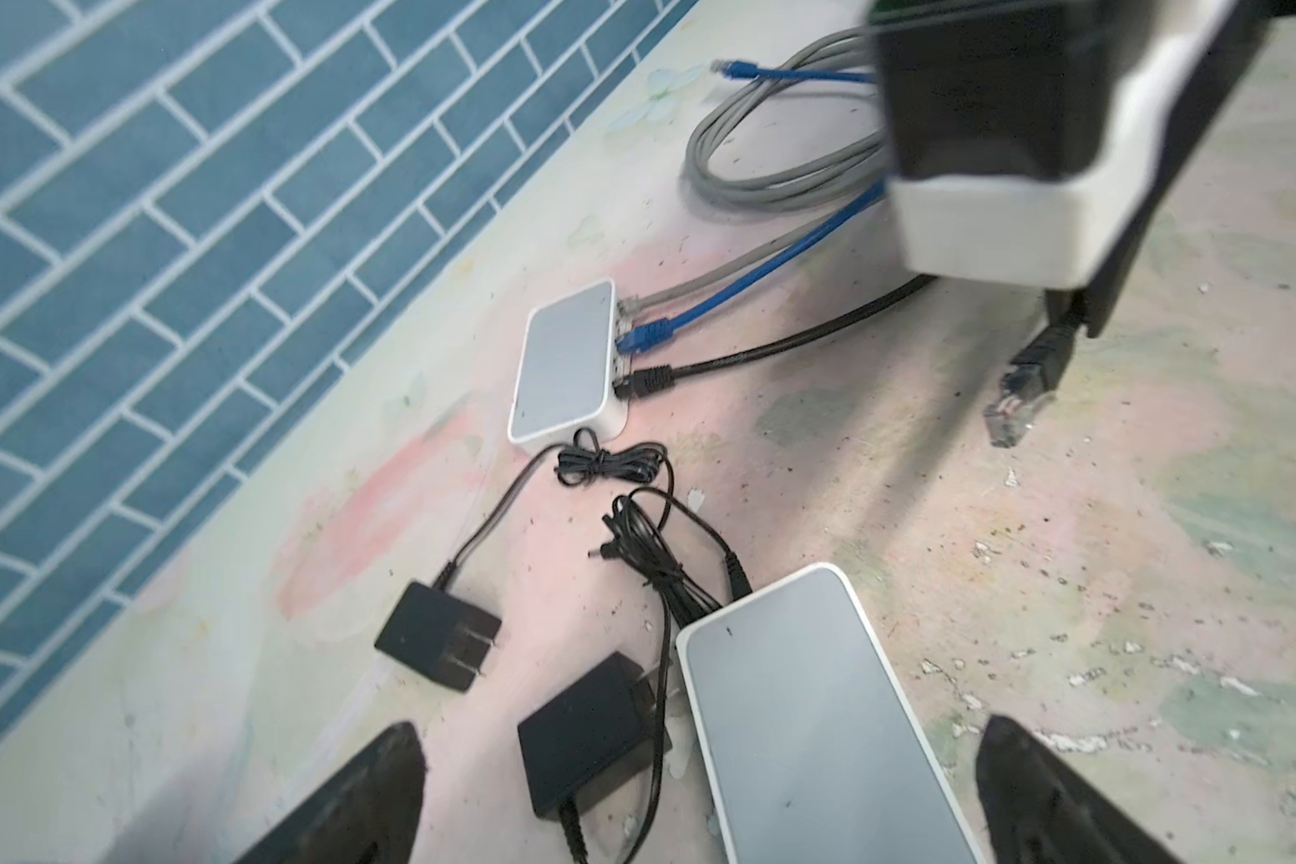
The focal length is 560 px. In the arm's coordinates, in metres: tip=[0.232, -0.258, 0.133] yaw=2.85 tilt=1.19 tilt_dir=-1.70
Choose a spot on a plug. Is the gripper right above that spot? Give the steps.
Plug: pixel (1022, 391)
Spot straight below the gripper: (824, 822)
Error right in the picture ≈ 0.083 m
Error up in the picture ≈ 0.088 m
Picture right, in the arm's axes = (cos(yaw), sin(yaw)) = (cos(2.85), sin(2.85)) = (-0.958, 0.287)
Picture up, in the arm's axes = (-sin(yaw), cos(yaw)) = (-0.287, -0.958)
Move = error right × picture right + error up × picture up = 0.083 × (-0.958, 0.287) + 0.088 × (-0.287, -0.958) = (-0.105, -0.060) m
Goal = tip + move = (0.232, -0.258) + (-0.105, -0.060) = (0.127, -0.318) m
Length of the move = √((-0.105)² + (-0.060)²) = 0.121 m
Lined up (within 0.02 m)? 0.121 ≥ 0.02, so no
